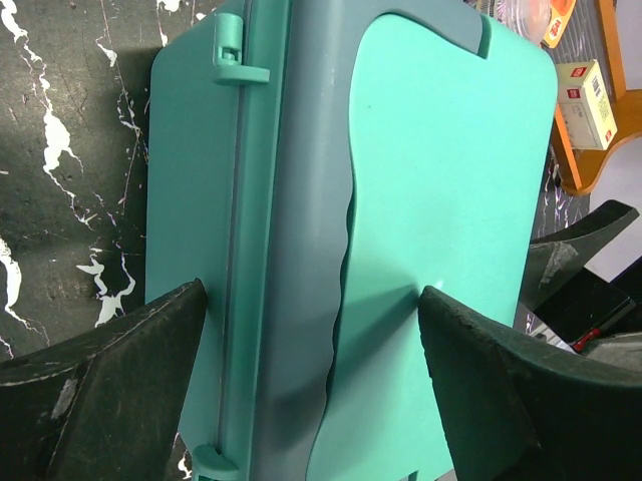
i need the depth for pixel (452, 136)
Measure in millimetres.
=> 141
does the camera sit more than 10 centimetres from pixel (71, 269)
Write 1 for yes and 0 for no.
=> 1
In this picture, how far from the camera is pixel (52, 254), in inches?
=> 8.1
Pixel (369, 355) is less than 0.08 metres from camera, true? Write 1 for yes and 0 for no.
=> 0
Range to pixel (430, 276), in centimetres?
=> 15.0
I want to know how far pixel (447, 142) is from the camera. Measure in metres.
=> 0.140
